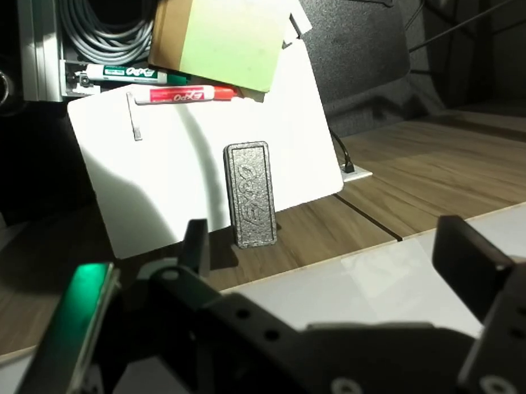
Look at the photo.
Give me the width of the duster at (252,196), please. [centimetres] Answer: 5.5 cm, roughly.
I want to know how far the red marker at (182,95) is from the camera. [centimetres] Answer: Close to 49.7 cm.
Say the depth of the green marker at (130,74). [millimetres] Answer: Somewhere near 497 mm.
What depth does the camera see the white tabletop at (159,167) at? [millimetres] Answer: I'd estimate 512 mm.
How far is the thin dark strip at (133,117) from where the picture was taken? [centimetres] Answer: Looks like 49.9 cm.
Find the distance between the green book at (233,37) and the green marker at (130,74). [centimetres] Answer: Close to 13.0 cm.
